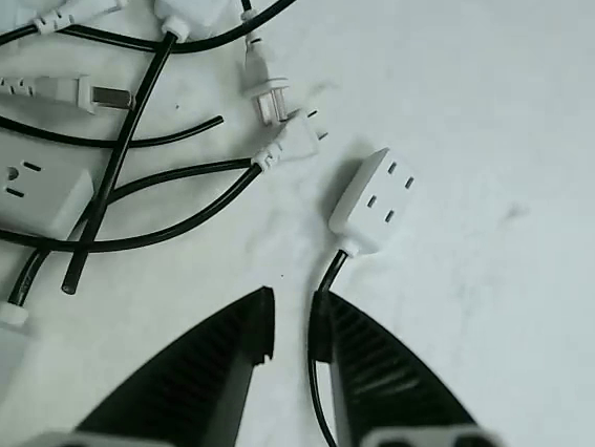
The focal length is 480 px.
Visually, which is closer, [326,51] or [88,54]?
[88,54]

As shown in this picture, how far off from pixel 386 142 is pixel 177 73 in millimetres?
116

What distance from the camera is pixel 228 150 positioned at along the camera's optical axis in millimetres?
229

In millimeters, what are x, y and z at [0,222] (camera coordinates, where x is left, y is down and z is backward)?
(113, 0, -180)

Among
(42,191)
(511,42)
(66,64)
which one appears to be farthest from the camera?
(511,42)

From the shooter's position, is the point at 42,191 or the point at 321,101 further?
the point at 321,101

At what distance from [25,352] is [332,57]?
0.666ft

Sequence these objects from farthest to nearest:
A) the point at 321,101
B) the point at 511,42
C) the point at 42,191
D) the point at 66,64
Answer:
the point at 511,42
the point at 321,101
the point at 66,64
the point at 42,191

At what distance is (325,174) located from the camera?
9.72 inches

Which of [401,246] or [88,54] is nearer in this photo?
[88,54]

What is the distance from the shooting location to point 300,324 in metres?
0.228

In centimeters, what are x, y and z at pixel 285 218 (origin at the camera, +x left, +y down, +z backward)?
(0.6, -0.2, -23.5)

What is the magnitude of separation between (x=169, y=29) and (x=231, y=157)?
0.067 metres

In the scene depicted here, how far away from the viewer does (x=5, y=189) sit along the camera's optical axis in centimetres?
17.1

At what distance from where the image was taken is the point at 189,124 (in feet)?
0.736

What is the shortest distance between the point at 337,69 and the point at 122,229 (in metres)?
0.142

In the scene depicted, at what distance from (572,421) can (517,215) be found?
0.404ft

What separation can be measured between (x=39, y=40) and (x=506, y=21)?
27.9 centimetres

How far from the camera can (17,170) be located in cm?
17.4

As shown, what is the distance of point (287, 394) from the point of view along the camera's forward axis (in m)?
0.220

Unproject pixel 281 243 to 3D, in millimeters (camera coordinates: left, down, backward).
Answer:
(8, 10, -232)

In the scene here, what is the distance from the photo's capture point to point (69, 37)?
210 millimetres

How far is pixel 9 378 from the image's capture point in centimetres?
17.6
